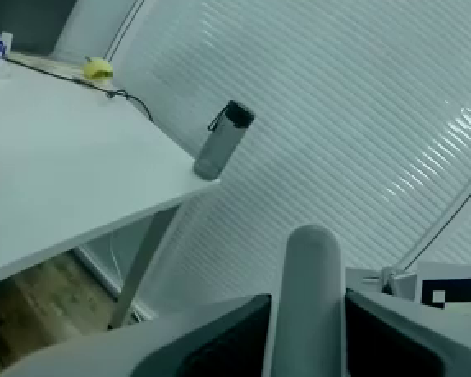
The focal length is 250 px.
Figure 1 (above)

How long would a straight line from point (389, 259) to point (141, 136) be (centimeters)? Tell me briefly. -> Straight line: 74.4 cm.
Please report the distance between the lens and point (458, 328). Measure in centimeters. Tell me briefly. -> 4.9 cm or so.
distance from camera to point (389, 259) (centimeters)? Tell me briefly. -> About 59.3 cm from the camera.
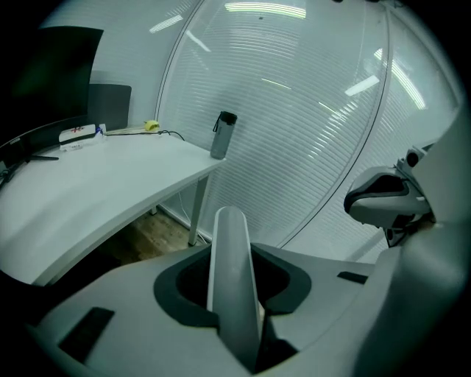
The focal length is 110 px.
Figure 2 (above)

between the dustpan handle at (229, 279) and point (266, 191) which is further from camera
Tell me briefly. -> Point (266, 191) is the farther one.
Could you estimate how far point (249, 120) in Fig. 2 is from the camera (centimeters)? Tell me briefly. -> That's 47.9 cm.
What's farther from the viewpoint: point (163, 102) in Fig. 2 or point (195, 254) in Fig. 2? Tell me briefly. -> Point (163, 102) in Fig. 2 is further.
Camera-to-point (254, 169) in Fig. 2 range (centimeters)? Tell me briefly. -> 57.1 cm or so.
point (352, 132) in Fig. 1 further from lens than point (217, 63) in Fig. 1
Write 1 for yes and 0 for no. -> 0
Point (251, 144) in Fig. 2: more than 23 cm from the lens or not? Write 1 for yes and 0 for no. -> 1
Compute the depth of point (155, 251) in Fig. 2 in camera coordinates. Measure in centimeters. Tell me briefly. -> Approximately 69.2 cm.
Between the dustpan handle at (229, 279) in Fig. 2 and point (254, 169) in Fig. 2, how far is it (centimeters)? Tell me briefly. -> About 54.3 cm, straight-line.
